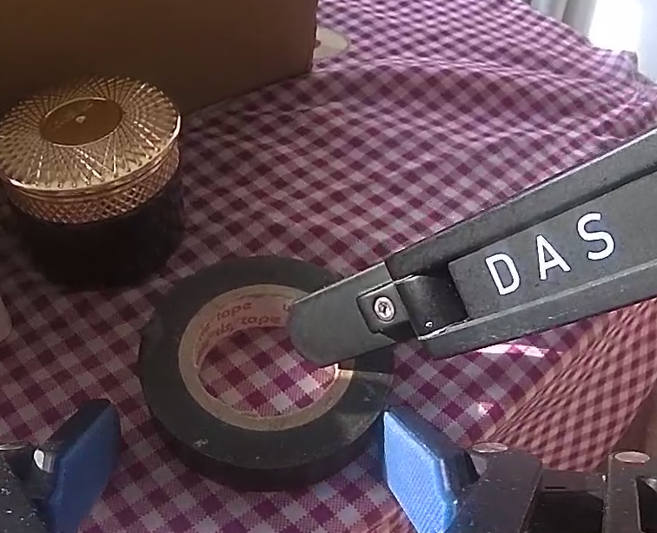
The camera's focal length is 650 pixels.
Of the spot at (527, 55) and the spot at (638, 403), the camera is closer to the spot at (638, 403).
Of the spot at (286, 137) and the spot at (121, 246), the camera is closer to the spot at (121, 246).
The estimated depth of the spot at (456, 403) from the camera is 6.5 inches.
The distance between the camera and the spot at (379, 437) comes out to 6.0 inches.
